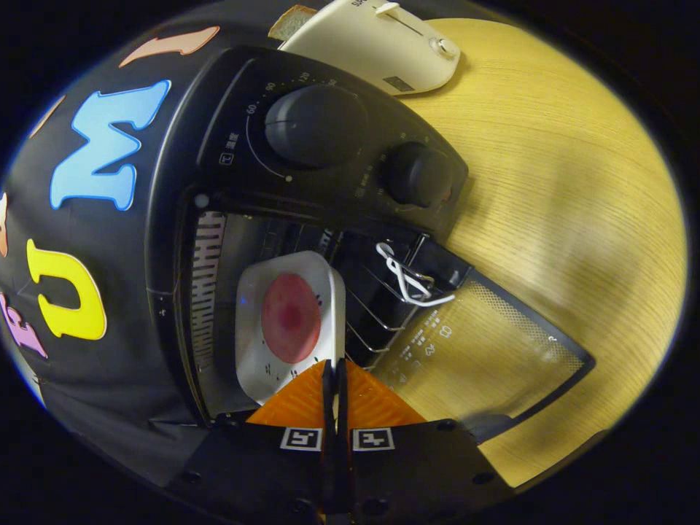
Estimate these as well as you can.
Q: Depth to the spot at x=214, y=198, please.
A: Around 7.2 cm.
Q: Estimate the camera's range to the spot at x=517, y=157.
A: Around 13.0 cm.
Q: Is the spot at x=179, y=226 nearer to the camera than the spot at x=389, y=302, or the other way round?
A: The spot at x=179, y=226.
